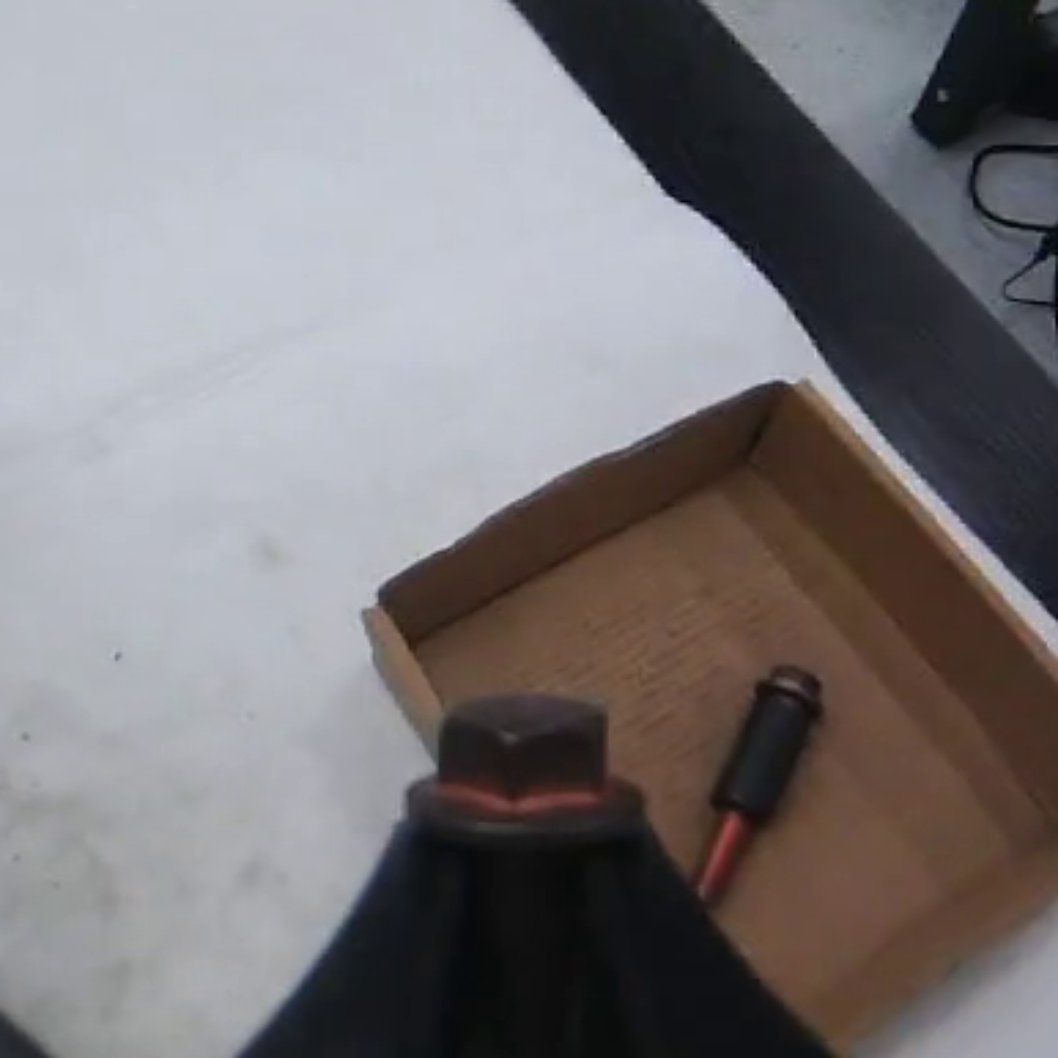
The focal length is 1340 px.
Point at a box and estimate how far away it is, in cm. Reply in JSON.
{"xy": [957, 853], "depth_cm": 38.7}
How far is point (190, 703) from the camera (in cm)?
38.9
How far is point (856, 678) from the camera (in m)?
0.408
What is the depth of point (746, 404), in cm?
40.8
